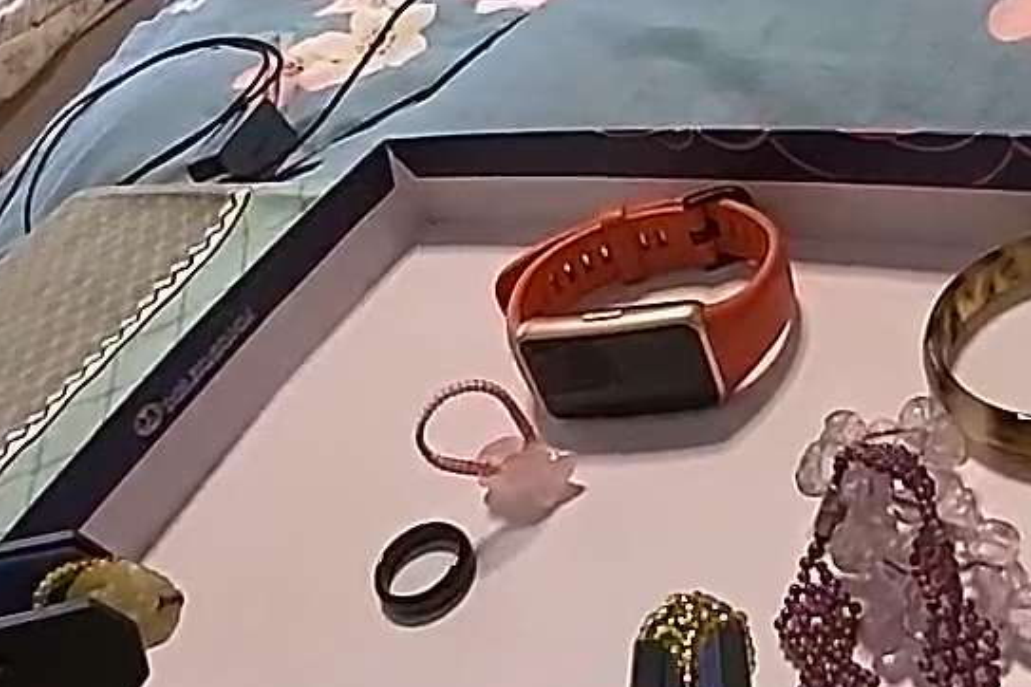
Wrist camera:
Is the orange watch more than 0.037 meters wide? Yep
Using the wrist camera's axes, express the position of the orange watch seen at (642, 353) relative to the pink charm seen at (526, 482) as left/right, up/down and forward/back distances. Right by 0.024 meters / up by 0.027 meters / back by 0.001 meters
